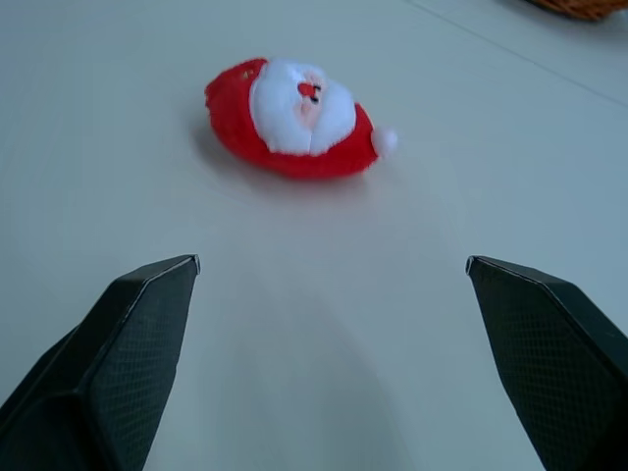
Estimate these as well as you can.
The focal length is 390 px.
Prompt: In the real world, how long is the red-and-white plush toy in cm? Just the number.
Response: 9.6

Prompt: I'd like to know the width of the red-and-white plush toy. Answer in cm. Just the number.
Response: 5.5

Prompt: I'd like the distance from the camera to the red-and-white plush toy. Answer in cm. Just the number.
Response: 17.2

